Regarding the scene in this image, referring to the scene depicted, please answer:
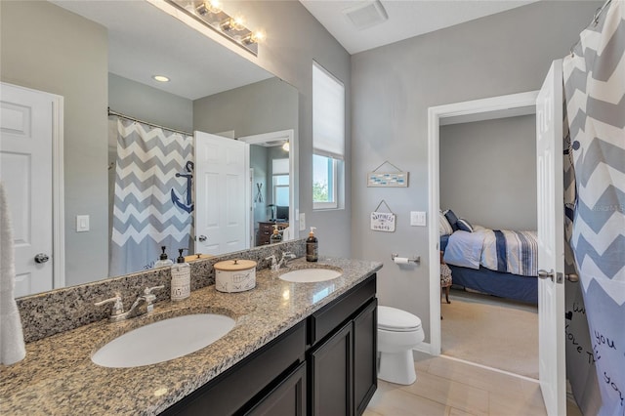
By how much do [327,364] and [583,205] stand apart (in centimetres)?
145

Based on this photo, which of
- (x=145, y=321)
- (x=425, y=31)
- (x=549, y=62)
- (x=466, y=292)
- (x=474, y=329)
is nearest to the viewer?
(x=145, y=321)

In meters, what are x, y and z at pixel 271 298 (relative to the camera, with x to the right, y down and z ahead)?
(-0.16, 0.36, 1.14)

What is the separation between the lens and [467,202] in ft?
16.9

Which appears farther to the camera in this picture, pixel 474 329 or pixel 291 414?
pixel 474 329

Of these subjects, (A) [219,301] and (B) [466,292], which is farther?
(B) [466,292]

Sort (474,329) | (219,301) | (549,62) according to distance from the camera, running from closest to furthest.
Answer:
1. (219,301)
2. (549,62)
3. (474,329)

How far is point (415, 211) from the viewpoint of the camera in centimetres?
244

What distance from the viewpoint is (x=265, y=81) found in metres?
1.74

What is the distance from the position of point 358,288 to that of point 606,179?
1.22 metres

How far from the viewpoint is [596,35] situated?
4.34 ft

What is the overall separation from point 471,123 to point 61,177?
5.74 meters

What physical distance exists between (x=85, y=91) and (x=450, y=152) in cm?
552

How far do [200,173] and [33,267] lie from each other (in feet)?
2.29

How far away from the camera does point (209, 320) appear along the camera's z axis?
1.02 m

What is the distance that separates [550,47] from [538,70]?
162 mm

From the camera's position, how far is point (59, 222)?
0.87 m

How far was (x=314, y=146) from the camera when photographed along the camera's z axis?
225cm

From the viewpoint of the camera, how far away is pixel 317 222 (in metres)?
2.27

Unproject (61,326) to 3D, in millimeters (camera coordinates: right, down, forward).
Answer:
(-739, 349, 830)

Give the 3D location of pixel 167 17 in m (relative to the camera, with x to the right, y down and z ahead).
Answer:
(-0.62, -0.81, 1.20)

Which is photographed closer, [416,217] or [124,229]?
[124,229]

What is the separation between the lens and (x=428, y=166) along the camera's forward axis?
7.79ft
